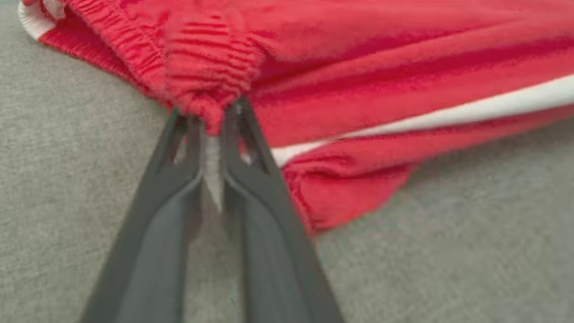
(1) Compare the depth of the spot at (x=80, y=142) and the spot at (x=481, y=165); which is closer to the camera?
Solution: The spot at (x=80, y=142).
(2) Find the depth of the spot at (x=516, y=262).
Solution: Roughly 17.0 cm.
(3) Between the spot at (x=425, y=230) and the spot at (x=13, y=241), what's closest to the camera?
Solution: The spot at (x=13, y=241).
